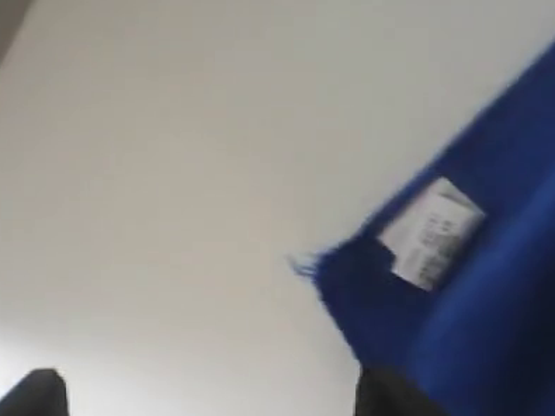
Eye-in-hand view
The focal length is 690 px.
Guess the length of the white tag @ (432, 252). Use cm. No need to be exact. Just the number. Answer: 3
How wide must the gripper open to fit around the white tag @ (432, 252) in cm? No need to be exact. Just the number. Answer: 2
Compute the depth of the towel @ (541, 308) in camera coordinates. Use cm. No need to be exact. Just the number. Answer: 17
